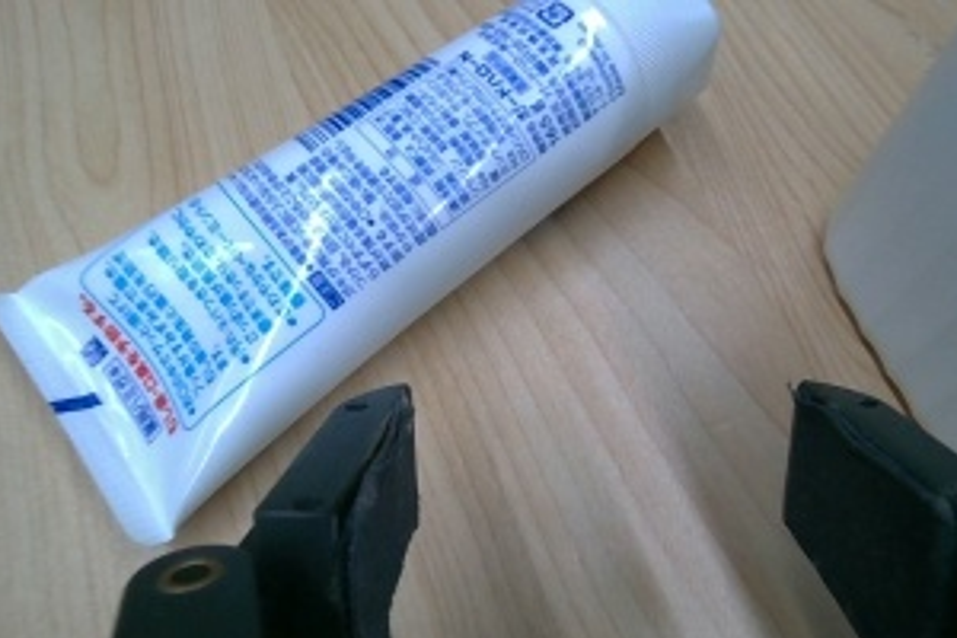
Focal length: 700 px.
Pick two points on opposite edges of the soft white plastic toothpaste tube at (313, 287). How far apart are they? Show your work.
Real size: about 15.0 cm
Opposite edges: (66, 426), (709, 66)
Size in pixels = sqrt((709 - 66)^2 + (426 - 66)^2) = 737 px
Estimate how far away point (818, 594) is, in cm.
13.5
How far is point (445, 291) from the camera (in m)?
0.15
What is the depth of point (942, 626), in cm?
7.1
